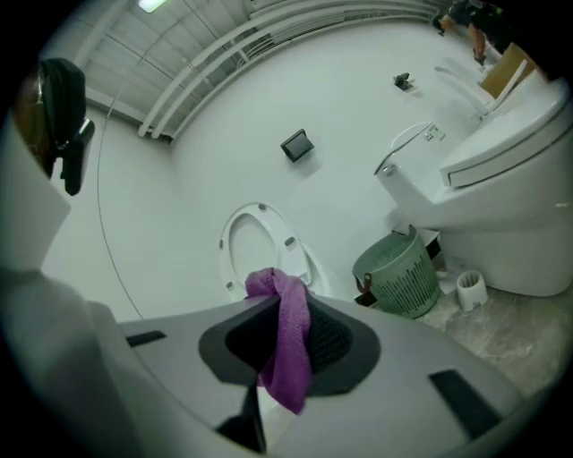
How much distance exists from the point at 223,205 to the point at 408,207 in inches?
44.72

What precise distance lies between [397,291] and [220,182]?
50.58 inches

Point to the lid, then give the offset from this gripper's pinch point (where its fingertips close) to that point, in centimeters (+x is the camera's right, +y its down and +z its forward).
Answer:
(260, 247), offset (-11.1, 1.8, 40.6)

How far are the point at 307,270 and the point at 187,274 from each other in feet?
2.958

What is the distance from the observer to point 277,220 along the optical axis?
1.536 feet

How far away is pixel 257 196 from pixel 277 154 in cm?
32.2

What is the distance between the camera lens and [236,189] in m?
0.942

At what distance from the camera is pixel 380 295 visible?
439 mm

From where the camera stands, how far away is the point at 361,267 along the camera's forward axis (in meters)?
0.578

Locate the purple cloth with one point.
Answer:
(287, 344)

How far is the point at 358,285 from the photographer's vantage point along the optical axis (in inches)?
20.04

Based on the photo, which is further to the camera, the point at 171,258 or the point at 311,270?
the point at 171,258

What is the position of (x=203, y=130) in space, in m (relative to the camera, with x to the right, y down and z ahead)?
(-0.936, -1.058, 1.099)

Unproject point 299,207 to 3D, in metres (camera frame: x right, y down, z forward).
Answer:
(0.049, -0.129, 0.813)

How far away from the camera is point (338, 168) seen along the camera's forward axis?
0.748 metres

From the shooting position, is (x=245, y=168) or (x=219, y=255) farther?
(x=245, y=168)

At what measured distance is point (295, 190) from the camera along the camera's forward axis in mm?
822

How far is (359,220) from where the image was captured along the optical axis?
713mm

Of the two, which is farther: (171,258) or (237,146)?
(237,146)
